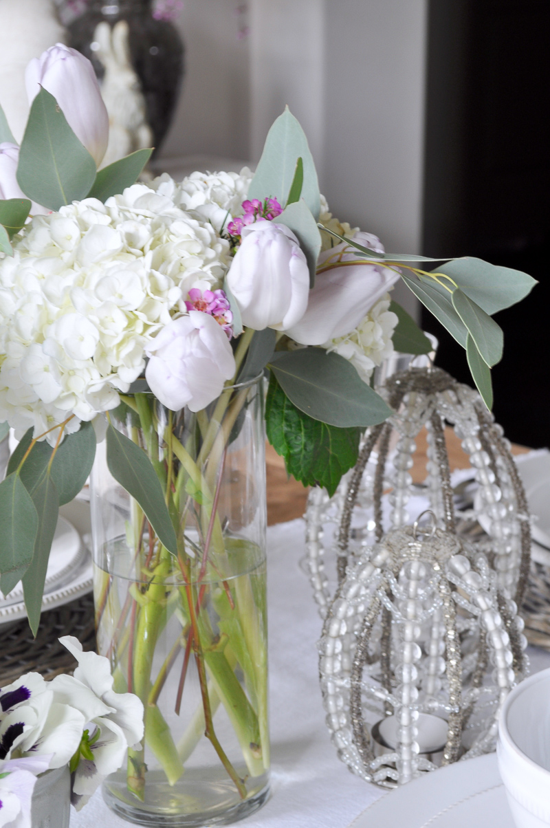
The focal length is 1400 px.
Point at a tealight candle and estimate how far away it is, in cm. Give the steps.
Location: (423, 737)
Opposite edges: (372, 732), (447, 734)
Size in the image = sqrt((447 - 372)^2 + (734 - 732)^2) = 75 px
Physical size: about 3.7 cm
Distance = focal length * physical size / size in the image = 1400 * 3.7 / 75 = 69.1 cm
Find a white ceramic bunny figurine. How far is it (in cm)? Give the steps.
Location: (120, 93)
Opposite edges: (107, 23), (128, 153)
Size in the image = sqrt((128 - 107)^2 + (153 - 23)^2) = 132 px
Physical size: about 18.7 cm
Distance = focal length * physical size / size in the image = 1400 * 18.7 / 132 = 198.3 cm
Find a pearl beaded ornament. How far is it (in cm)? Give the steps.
Location: (419, 652)
Opposite edges: (386, 786), (433, 515)
Size in the image = sqrt((433 - 386)^2 + (786 - 515)^2) = 275 px
Physical size: about 13.2 cm
Distance = focal length * physical size / size in the image = 1400 * 13.2 / 275 = 67.2 cm
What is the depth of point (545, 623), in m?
0.796
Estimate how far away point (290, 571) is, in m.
0.919
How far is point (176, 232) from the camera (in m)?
0.580
